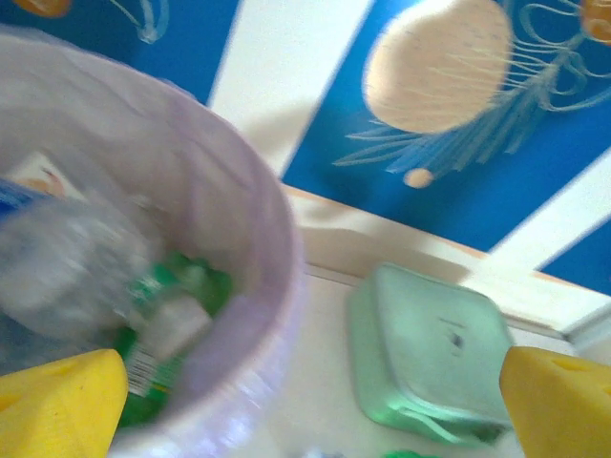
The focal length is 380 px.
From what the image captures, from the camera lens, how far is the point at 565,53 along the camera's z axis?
0.439 metres

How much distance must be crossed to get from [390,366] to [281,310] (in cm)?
33.0

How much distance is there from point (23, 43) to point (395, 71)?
35.9 cm

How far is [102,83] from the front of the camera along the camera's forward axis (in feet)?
0.866

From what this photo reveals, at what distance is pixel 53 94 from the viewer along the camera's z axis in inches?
10.25

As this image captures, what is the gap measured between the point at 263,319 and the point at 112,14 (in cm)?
38.0

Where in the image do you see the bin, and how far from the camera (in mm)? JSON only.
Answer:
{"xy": [272, 248], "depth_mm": 231}

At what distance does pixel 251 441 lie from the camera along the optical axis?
41.7 cm

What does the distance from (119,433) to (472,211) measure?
59.5cm

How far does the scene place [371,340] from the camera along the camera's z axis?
1.697 ft

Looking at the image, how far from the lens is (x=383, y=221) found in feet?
2.017

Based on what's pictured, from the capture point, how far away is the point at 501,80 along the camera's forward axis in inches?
17.99

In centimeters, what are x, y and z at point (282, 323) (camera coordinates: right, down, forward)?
(-1.1, 4.5, 17.7)

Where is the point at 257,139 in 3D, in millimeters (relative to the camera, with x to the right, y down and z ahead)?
(-65, -118, 498)

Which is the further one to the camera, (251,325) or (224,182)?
(224,182)

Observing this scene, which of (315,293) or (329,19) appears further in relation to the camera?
(315,293)

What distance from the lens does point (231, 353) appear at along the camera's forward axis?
170 mm

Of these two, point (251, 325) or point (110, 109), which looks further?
point (110, 109)
